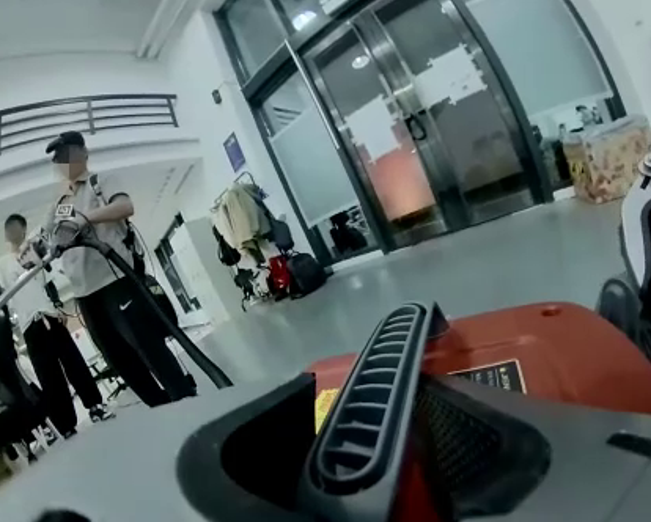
From the lens, the surface at [315, 150] is about two hundred sixty-eight centimetres away.
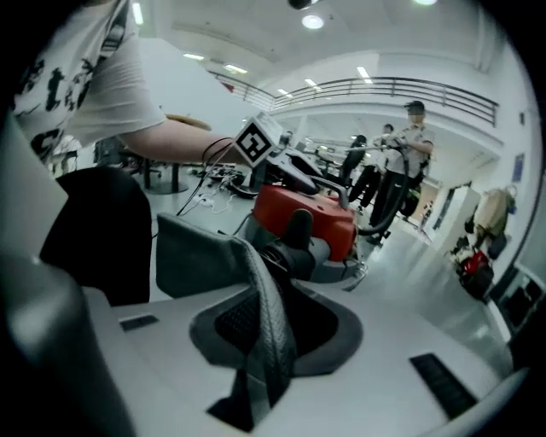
From the lens, the black tubular fitting seen at [297, 226] is about fifteen centimetres away.
